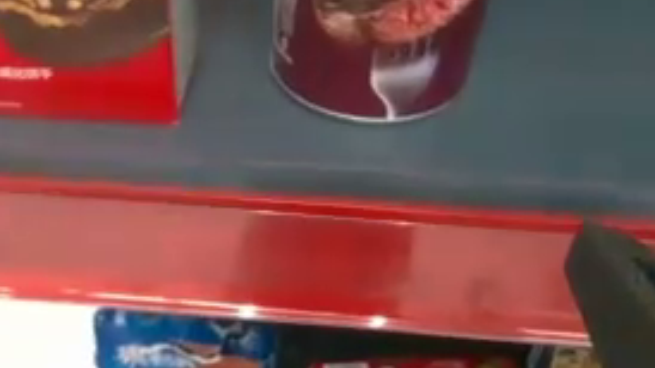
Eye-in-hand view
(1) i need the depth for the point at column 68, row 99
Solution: roughly 24.1 cm
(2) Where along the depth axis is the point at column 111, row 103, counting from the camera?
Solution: roughly 24.3 cm
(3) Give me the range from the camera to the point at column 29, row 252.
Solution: roughly 23.3 cm
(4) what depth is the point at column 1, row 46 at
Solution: roughly 22.8 cm
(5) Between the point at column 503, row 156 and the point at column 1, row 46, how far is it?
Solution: roughly 15.3 cm
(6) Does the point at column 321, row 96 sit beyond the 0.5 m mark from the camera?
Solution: no
